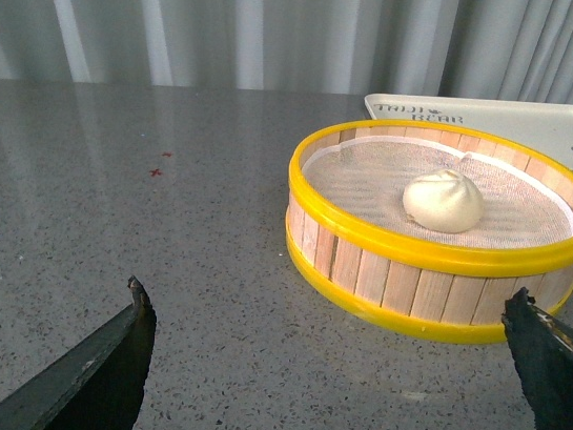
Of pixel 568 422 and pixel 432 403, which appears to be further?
pixel 432 403

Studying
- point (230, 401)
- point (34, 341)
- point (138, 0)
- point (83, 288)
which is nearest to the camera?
point (230, 401)

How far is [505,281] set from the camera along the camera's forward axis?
0.229 meters

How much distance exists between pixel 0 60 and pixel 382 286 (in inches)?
31.30

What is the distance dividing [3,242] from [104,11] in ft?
1.676

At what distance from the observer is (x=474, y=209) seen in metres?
0.303

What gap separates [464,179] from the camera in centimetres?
30.8

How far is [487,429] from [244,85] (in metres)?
0.661

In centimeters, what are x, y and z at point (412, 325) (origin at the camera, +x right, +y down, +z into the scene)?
(7.5, 6.6, 24.8)

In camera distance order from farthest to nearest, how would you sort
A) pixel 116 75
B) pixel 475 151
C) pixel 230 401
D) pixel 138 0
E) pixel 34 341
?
pixel 116 75 → pixel 138 0 → pixel 475 151 → pixel 34 341 → pixel 230 401

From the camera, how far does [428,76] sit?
0.713 metres

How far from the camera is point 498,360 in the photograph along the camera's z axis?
9.47 inches

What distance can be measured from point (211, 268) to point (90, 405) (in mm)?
234

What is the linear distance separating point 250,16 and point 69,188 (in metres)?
0.415

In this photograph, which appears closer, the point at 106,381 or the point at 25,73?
the point at 106,381

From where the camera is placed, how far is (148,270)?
30.0 centimetres

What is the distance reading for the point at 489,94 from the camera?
72.6 cm

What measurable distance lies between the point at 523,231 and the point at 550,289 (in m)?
0.079

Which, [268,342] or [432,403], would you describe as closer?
[432,403]

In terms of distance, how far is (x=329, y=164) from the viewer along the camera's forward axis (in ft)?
1.231

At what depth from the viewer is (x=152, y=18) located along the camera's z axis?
0.671 m

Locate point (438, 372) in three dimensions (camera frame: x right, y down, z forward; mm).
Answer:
(85, 88, 231)

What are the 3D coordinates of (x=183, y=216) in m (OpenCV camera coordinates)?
(-0.090, 0.001, 0.366)
